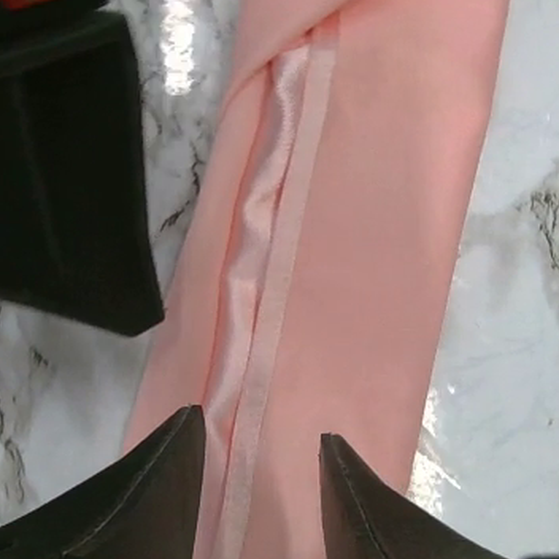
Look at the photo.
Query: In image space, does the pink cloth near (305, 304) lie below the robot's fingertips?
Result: No.
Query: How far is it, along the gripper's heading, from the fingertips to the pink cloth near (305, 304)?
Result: 6.3 centimeters.
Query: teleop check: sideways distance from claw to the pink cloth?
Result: Roughly 1.4 centimeters right for the pink cloth.
